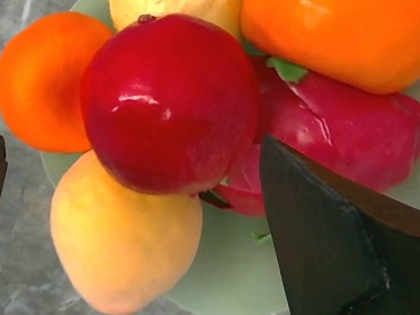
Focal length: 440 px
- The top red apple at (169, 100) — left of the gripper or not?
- no
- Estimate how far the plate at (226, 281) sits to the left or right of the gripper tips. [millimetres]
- right 54 millimetres
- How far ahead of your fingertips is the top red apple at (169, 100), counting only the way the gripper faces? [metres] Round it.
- 0.02 metres
